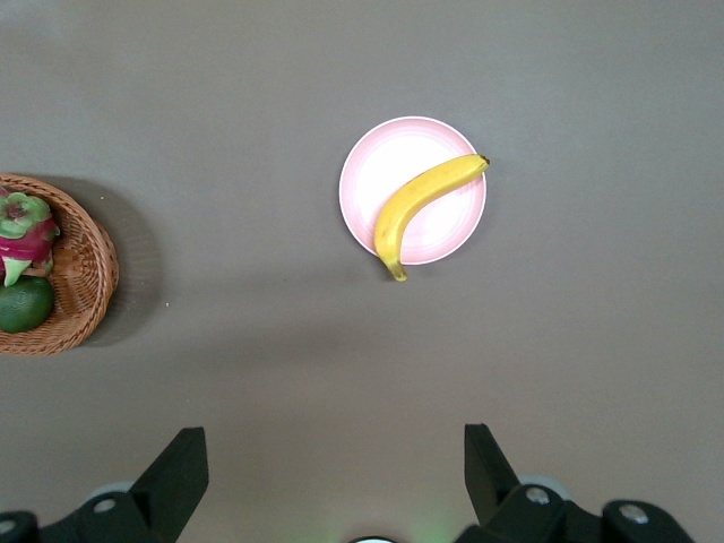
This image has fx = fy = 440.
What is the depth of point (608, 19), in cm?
55.5
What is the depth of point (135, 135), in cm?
60.6
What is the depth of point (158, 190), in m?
0.617
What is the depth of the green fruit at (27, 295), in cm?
60.6
